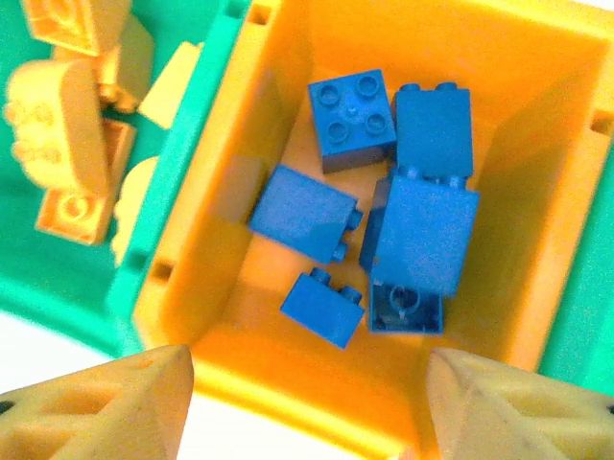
Once the picture is rotated 180 degrees, which would have the smaller top-origin y pixel value, the blue lego near (352, 114) or the blue brick near (331, 313)? Return JSON. Answer: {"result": "the blue brick"}
A puck slides from the orange bin near (533, 61) horizontally toward the left border of the image. Will it go over the image's central vertical line? Return JSON. Answer: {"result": "yes"}
If you read the photo like a line of Hebrew text, does the orange bin near (533, 61) come before or after the middle? Return JSON. Answer: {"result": "before"}
